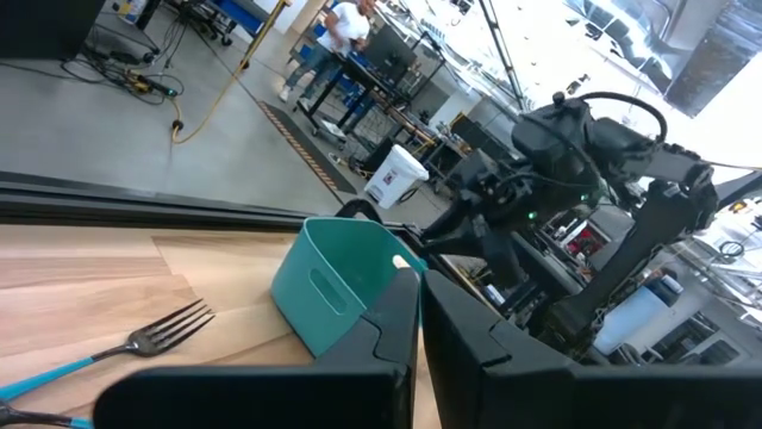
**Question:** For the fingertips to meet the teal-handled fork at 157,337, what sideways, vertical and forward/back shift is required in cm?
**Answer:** 16.2 left; 10.7 down; 11.6 forward

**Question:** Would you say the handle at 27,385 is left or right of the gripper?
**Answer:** left

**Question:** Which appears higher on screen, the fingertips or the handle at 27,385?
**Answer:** the fingertips

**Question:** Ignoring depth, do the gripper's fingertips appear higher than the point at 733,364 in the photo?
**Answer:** yes

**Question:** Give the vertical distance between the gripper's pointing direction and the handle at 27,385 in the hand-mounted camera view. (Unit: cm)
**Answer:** 8.6 down

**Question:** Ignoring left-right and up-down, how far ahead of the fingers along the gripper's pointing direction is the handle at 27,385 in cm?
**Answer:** 5.2

